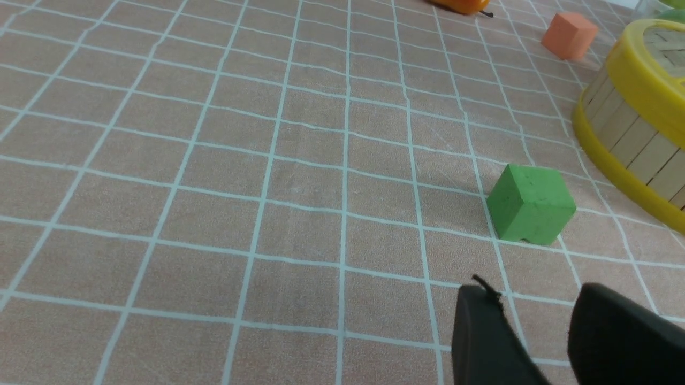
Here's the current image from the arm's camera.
Which has the larger depth value, point column 653, row 258 or point column 165, row 241?
Answer:
Point column 653, row 258.
Which has the larger depth value, point column 623, row 93 or point column 602, row 25?
Answer:
Point column 602, row 25.
Report the depth value at point column 176, row 47. Report lengths in cm.
Answer:
Roughly 37.9 centimetres.
